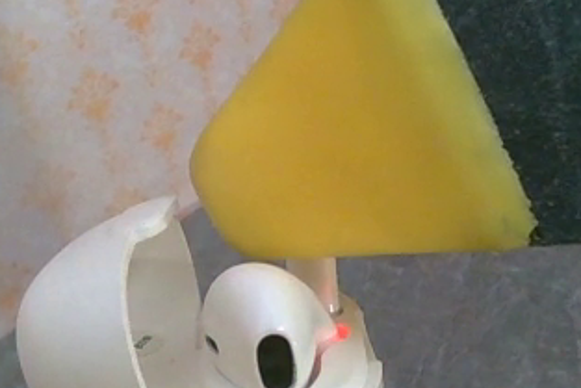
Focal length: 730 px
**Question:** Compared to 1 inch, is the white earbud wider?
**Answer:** No

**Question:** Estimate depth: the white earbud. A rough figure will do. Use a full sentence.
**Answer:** From where the picture was taken, the white earbud is about 3 inches away.

